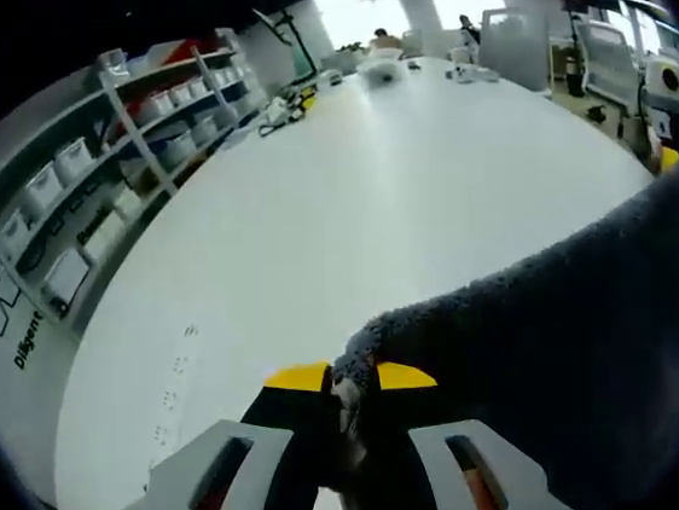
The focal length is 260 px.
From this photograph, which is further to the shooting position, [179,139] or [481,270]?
[179,139]

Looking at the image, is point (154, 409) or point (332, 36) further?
point (332, 36)

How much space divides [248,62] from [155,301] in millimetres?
5485

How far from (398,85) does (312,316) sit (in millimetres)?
796

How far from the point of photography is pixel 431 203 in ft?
0.795

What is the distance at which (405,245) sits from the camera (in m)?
0.218

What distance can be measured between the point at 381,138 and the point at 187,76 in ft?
12.442

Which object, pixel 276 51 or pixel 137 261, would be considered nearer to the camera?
pixel 137 261

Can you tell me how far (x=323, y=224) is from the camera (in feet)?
0.942

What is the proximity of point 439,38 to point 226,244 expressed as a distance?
5.004 m

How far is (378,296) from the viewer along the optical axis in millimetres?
193

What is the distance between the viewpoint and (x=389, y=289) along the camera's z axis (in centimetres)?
19.3

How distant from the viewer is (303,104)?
73.9cm

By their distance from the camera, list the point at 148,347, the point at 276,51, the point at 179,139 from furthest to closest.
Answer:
1. the point at 276,51
2. the point at 179,139
3. the point at 148,347

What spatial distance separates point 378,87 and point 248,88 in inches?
152.11

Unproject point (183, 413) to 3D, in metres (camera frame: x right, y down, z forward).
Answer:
(-0.148, 0.150, 0.173)

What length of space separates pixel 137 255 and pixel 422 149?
0.733m

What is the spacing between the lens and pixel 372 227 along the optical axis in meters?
0.251

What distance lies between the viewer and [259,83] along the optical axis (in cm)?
403.3

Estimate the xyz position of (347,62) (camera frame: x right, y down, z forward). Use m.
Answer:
(0.069, -1.979, 2.095)

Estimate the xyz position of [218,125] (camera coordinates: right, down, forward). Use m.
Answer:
(-1.633, -1.720, 2.829)

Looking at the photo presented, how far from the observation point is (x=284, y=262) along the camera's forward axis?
26.5 cm

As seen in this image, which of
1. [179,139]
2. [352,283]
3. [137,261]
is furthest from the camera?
[179,139]
